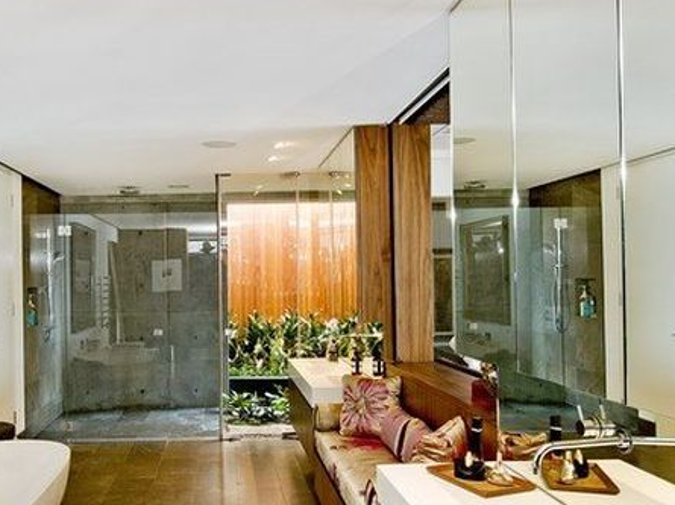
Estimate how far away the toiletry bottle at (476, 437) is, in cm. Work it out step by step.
Edges: (475, 416), (476, 461)
Physical size ≈ 15.6 cm
Size in the image = √((476 − 475)² + (461 − 416)²) = 45 px
Focal length ≈ 590 px
Depth = focal length × physical size ÷ size in the image = 590 × 15.6 ÷ 45 = 204.5 cm
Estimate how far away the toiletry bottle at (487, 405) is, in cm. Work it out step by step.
Edges: (484, 362), (487, 459)
Physical size ≈ 37.6 cm
Size in the image = √((487 − 484)² + (459 − 362)²) = 97 px
Depth = focal length × physical size ÷ size in the image = 590 × 37.6 ÷ 97 = 228.7 cm
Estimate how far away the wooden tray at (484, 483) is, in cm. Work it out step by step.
Edges: (434, 475), (536, 485)
Physical size ≈ 32.6 cm
Size in the image = √((536 − 434)² + (485 − 475)²) = 102 px
Depth = focal length × physical size ÷ size in the image = 590 × 32.6 ÷ 102 = 188.6 cm
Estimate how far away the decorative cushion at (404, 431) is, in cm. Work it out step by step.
Edges: (382, 417), (421, 441)
Physical size ≈ 23.9 cm
Size in the image = √((421 − 382)² + (441 − 417)²) = 46 px
Depth = focal length × physical size ÷ size in the image = 590 × 23.9 ÷ 46 = 306.5 cm
